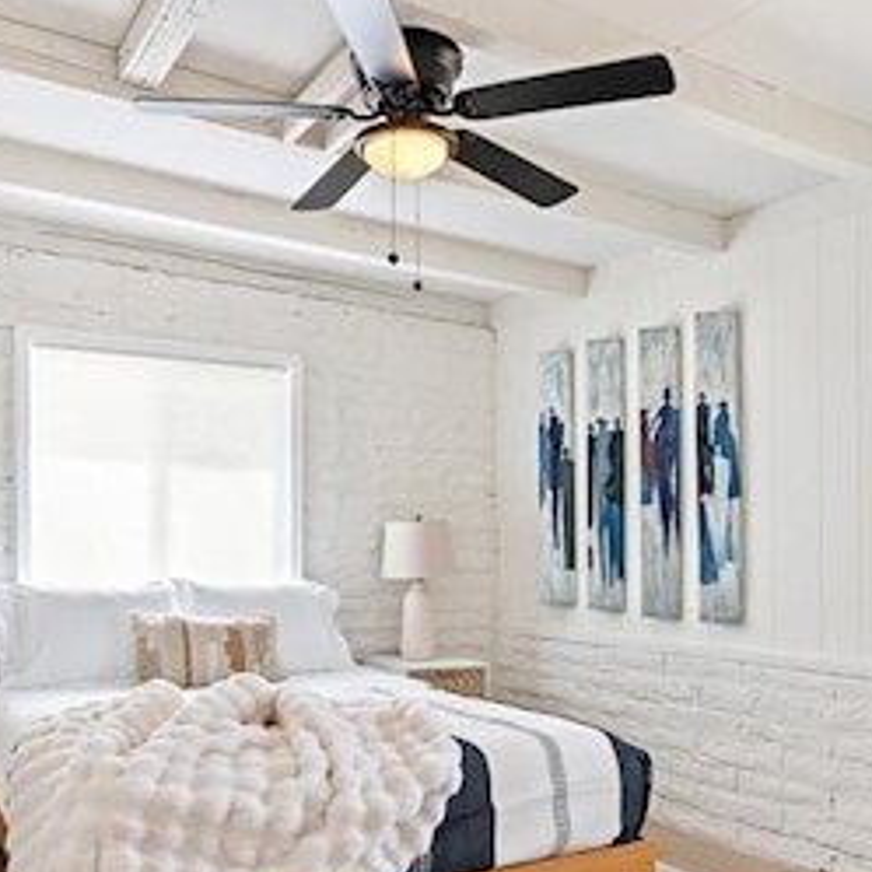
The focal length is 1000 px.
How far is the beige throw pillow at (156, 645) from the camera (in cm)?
391.1
